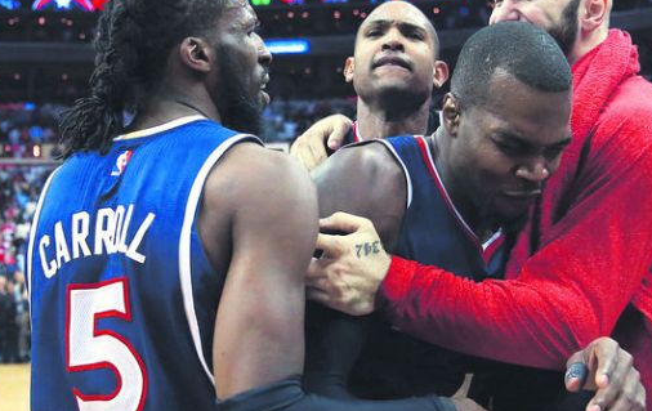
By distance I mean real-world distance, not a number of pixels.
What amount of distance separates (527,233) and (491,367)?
1.11 ft

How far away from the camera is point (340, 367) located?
178cm

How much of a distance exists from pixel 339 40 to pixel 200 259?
25.6 metres

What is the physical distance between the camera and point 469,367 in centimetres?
204

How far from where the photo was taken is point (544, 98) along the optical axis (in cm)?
189

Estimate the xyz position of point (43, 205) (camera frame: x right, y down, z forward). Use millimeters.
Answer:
(-568, 0, 1853)

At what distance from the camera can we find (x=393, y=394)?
195cm

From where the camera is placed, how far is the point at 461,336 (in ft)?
6.18

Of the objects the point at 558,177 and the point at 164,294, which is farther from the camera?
the point at 558,177

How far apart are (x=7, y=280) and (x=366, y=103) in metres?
10.3

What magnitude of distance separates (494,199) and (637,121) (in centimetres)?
43

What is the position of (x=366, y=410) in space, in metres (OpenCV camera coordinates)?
(0.07, 0.38, 1.64)

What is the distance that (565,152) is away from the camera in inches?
83.7

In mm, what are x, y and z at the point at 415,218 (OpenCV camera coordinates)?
(201, 29, 2006)

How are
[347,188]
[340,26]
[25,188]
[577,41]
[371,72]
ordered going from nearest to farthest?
[347,188]
[577,41]
[371,72]
[25,188]
[340,26]

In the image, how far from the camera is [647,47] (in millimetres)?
24201

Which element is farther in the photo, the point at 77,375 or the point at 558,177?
the point at 558,177

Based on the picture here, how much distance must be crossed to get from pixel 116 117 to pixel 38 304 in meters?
0.40

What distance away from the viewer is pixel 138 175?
1687mm

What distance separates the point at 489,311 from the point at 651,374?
55 centimetres

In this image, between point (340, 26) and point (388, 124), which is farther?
point (340, 26)

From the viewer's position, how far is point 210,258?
5.25 ft

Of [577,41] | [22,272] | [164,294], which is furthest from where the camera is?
[22,272]
